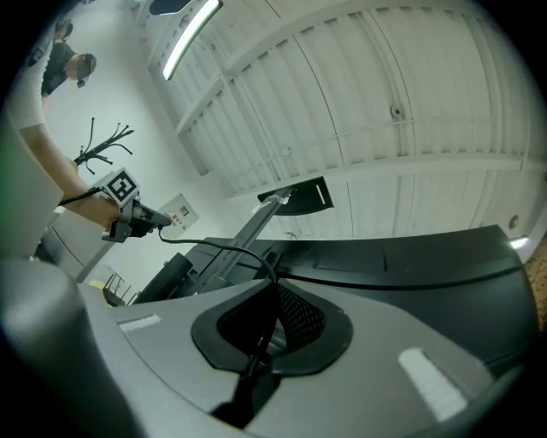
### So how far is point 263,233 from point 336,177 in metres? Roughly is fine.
approximately 2.0 meters

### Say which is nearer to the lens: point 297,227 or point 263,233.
point 297,227

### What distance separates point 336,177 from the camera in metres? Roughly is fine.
approximately 1.2 meters

